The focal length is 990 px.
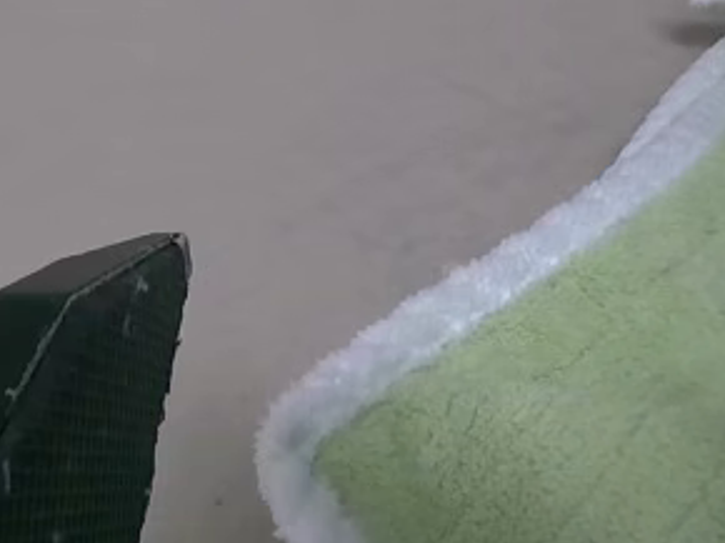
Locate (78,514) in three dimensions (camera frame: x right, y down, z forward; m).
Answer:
(-0.021, 0.018, 0.076)

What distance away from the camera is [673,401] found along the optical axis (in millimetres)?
147

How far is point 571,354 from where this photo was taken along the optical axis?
0.153 metres

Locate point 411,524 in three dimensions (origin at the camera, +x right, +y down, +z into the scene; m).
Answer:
(0.006, 0.032, 0.128)

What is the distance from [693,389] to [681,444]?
0.044 feet

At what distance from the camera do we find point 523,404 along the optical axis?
142 mm

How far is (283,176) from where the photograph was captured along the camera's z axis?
252mm

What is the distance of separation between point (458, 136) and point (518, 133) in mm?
16

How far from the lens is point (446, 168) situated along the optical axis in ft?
0.812

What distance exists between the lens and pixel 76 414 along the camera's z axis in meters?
0.075

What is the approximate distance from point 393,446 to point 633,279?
0.198 ft

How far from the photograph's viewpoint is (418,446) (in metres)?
0.135

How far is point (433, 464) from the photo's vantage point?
5.26 inches

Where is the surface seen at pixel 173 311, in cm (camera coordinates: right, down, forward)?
(-1.9, 0.4, 10.0)

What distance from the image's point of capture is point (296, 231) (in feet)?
0.769
